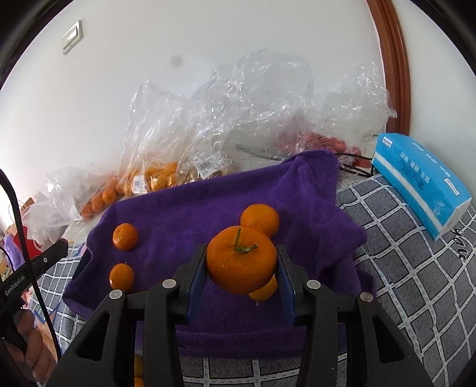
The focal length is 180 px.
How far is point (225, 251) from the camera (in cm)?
9.8
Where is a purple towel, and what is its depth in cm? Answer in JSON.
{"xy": [175, 219], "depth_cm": 25.4}
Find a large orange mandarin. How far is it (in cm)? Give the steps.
Location: (240, 265)
Edges: (206, 251), (274, 268)
Apparent size = sqrt((274 - 206)**2 + (268 - 251)**2) = 70 px
Physical size ~ 3.9 cm
Distance from the camera = focal length * physical size / apparent size = 180 * 3.9 / 70 = 10.0 cm
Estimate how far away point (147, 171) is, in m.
0.32
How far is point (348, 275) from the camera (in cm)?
11.0
